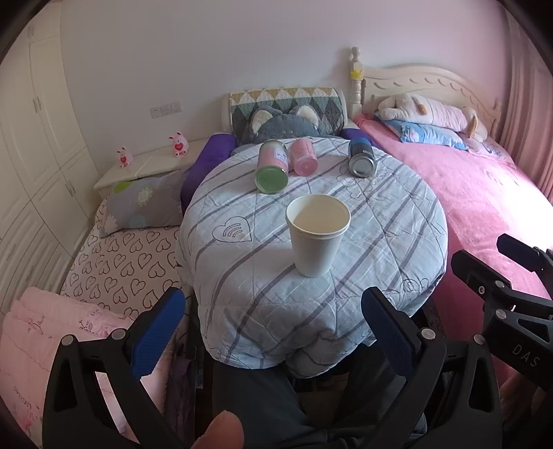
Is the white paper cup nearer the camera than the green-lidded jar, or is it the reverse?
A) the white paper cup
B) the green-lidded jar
A

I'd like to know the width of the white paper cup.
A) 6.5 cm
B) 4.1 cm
A

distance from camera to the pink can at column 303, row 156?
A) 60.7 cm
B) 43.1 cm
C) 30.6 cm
B

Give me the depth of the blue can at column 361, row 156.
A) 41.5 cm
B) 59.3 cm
A

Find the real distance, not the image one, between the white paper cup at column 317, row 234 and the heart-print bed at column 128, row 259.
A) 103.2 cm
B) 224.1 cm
A

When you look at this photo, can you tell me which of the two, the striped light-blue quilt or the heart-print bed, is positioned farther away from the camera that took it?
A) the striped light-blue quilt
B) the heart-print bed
B

